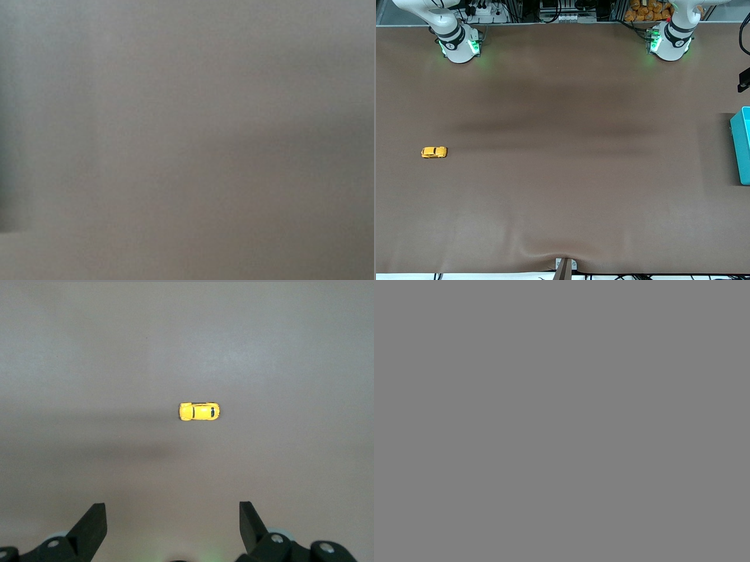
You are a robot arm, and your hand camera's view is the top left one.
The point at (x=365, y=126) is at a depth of 62.5 centimeters.
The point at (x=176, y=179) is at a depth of 63.4 centimeters.
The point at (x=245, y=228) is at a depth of 65.5 centimeters.
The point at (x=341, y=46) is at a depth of 60.0 centimeters.
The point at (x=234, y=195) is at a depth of 64.3 centimeters.
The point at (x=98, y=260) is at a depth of 66.0 centimeters.
